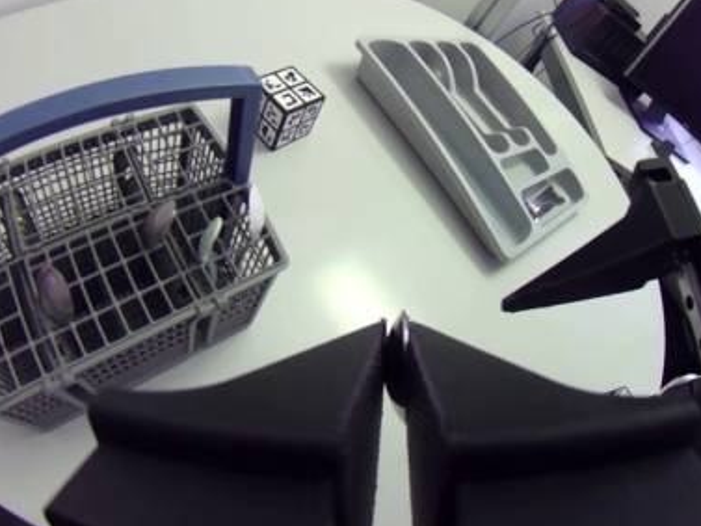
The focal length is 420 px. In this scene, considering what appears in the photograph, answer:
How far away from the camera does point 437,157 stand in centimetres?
48.7

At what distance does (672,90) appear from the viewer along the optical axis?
2.971ft

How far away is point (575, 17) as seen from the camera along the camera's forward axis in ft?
3.360

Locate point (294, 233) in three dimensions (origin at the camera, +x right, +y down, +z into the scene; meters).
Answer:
(-0.055, -0.029, 0.412)

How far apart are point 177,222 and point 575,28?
132.7 cm

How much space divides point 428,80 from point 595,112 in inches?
25.89

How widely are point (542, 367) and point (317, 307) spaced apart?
0.274 metres

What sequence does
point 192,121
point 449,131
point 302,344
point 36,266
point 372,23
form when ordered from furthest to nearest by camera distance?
point 372,23, point 449,131, point 302,344, point 192,121, point 36,266

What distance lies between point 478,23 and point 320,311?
2.667 ft

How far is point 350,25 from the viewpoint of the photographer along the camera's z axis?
2.090 feet

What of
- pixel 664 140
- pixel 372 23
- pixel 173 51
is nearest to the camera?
pixel 173 51

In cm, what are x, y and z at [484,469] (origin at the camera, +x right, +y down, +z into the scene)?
(1.3, 2.2, 3.9)

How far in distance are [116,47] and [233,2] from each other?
217 mm

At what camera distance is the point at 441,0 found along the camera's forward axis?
1041 mm

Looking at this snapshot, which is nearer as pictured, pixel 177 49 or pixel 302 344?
pixel 302 344

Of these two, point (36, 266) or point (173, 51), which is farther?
point (173, 51)

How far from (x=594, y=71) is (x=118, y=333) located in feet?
4.662

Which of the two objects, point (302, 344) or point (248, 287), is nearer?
point (248, 287)

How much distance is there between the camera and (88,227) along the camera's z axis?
0.215 meters

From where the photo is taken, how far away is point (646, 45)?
32.65 inches

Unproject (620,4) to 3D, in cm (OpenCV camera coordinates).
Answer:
(81.6, -78.4, 91.5)

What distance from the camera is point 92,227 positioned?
0.708 ft

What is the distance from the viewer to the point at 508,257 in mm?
464
